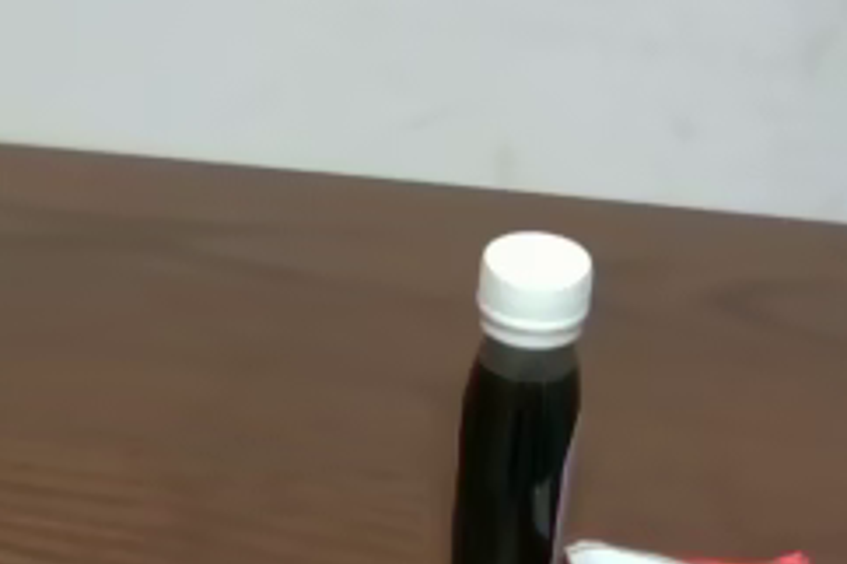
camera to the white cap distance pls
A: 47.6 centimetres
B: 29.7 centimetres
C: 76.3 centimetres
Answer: B
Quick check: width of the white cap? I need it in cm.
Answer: 2.8 centimetres.
